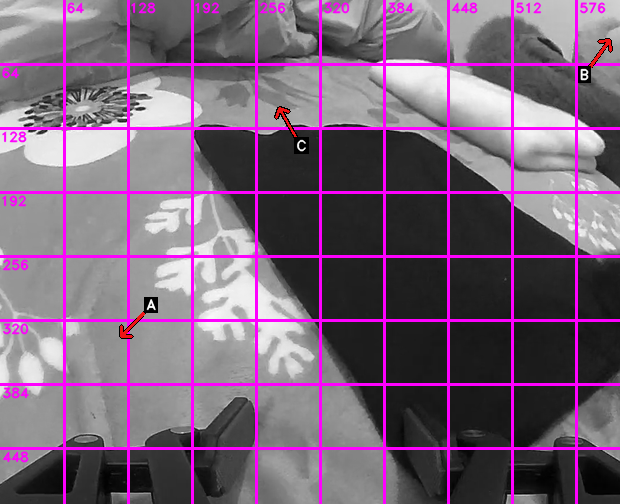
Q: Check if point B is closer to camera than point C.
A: Nope.
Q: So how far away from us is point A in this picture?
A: 0.167 m.
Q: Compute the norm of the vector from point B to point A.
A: 0.786 m.
